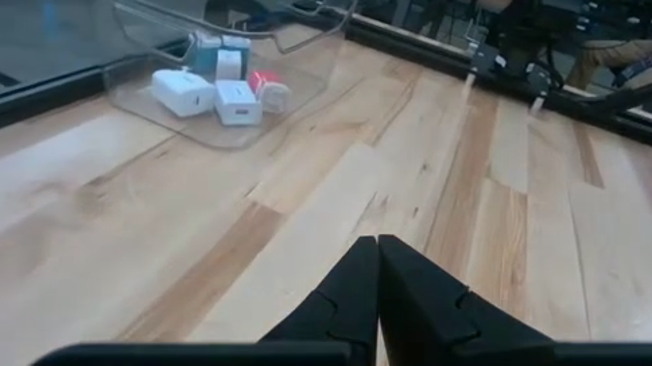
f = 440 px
I need the actual distance from point (306,279) to point (592,182), not the on-screen one.

37.6 centimeters

How far into the scene is point (412,194), counting from the camera?

38.4 centimeters

Which has the larger distance to the camera, point (85,158) or point (66,299)?

point (85,158)

From the camera's point of view, which is nearer: point (237,185) or point (592,182)?

point (237,185)

